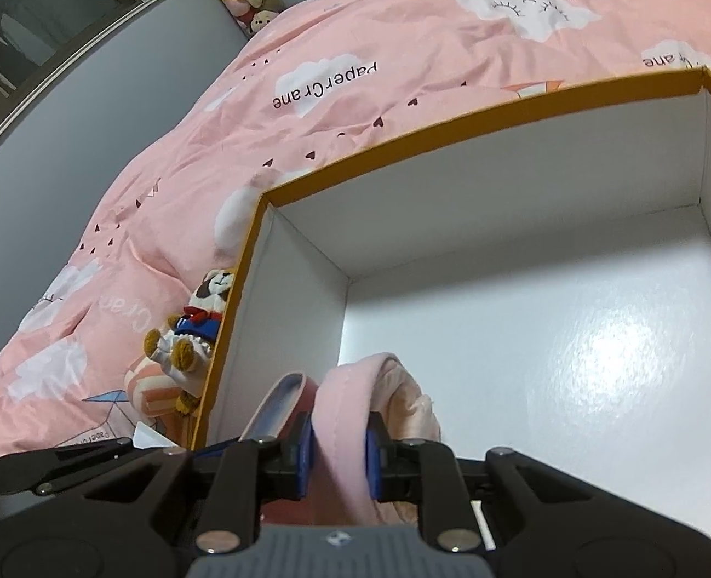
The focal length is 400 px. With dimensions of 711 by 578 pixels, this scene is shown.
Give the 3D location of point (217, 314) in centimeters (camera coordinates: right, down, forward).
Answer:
(-10.3, 1.8, 29.5)

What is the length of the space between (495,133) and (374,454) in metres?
0.182

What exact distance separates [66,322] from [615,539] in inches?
21.60

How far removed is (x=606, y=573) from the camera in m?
0.040

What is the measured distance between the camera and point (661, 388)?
0.180m

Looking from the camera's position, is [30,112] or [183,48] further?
[183,48]

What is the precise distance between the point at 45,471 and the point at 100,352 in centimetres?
21.6

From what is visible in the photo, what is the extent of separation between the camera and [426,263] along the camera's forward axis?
312mm

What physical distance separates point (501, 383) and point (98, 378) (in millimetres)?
331

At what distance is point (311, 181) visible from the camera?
25.6cm

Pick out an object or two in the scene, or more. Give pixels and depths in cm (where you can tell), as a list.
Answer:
- grey sole [281,406]
- orange-rimmed white box [457,121]: 20.4 cm

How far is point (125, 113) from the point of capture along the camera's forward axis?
1.399m

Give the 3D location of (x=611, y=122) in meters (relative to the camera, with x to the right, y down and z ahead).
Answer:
(0.140, -0.094, 0.180)

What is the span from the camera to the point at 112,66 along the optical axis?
1311mm

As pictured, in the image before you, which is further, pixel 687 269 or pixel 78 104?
pixel 78 104

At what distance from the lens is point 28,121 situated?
104.9cm

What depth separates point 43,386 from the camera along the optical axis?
29.9 cm

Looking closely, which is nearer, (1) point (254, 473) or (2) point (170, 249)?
(1) point (254, 473)
